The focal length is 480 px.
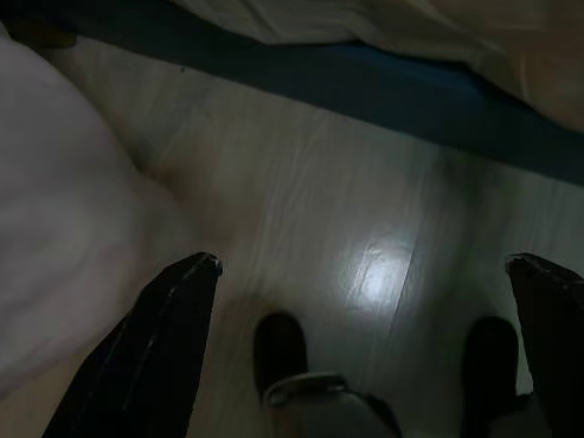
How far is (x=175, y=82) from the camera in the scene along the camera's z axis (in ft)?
2.21

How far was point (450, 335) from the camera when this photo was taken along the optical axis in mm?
626

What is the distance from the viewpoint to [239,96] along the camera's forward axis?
66.5 cm

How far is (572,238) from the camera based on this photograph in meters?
0.63

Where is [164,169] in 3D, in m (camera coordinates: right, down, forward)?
(-0.170, -0.066, 0.658)

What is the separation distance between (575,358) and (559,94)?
0.37 metres

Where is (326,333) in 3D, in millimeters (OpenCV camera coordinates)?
(45, 150, 632)

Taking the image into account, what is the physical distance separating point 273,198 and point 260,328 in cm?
17.1

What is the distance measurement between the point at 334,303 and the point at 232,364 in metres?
0.15

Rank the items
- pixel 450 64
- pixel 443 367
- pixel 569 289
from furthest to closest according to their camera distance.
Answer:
pixel 443 367 > pixel 450 64 > pixel 569 289

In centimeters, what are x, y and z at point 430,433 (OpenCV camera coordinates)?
(18.1, 28.1, 61.5)

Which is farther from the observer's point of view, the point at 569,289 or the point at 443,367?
the point at 443,367

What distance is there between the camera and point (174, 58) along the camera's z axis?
633 mm

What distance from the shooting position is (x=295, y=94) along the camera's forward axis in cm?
61.1

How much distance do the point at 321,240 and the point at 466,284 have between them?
0.20 m

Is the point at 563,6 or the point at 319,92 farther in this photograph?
the point at 319,92

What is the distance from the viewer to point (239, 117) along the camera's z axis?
0.67m

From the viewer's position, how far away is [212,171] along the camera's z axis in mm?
657

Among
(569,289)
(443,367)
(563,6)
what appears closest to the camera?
(569,289)

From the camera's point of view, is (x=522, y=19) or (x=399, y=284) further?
(x=399, y=284)

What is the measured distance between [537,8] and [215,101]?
0.45m

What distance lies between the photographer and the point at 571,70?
0.35 m

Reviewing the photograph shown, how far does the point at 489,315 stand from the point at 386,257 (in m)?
0.16
